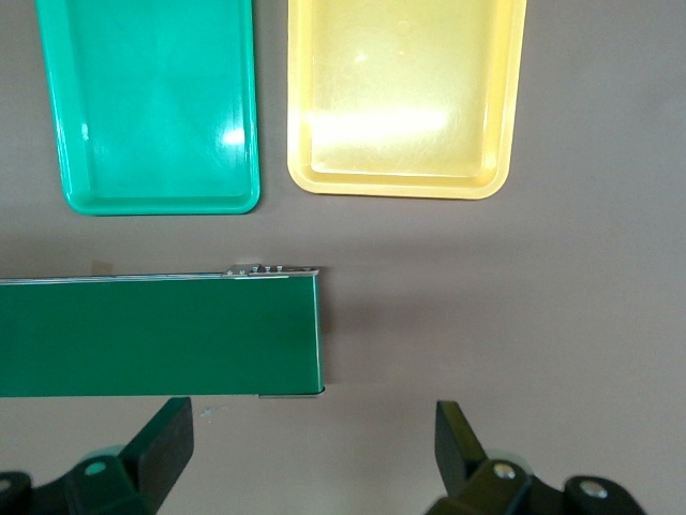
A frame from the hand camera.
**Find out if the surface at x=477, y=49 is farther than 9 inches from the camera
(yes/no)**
Yes

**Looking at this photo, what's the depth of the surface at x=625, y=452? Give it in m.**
About 0.589 metres

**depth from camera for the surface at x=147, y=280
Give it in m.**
About 0.493 metres

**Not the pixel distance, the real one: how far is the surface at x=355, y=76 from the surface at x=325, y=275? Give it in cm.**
About 25.2 centimetres

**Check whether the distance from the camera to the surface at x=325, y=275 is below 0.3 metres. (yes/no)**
No

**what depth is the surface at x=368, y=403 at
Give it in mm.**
About 590 millimetres

